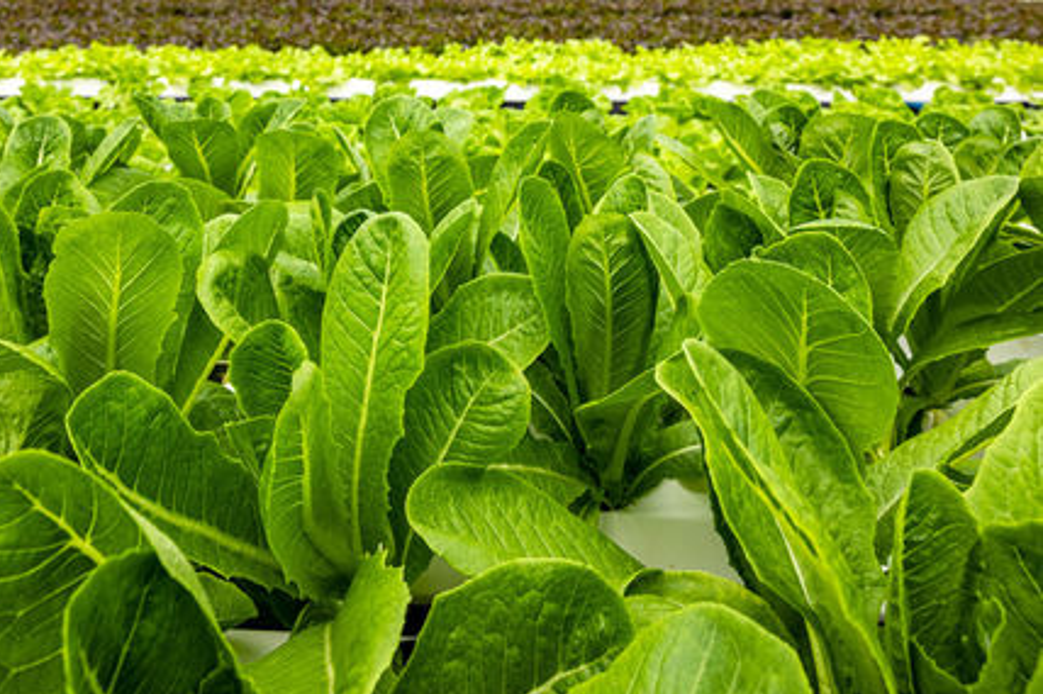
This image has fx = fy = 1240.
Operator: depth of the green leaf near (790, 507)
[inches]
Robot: 20.3 in.
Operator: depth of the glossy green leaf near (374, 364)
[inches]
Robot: 24.9 in.
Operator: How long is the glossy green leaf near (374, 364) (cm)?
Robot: 17.6 cm.
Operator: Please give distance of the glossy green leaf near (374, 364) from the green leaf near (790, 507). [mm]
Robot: 222 mm.
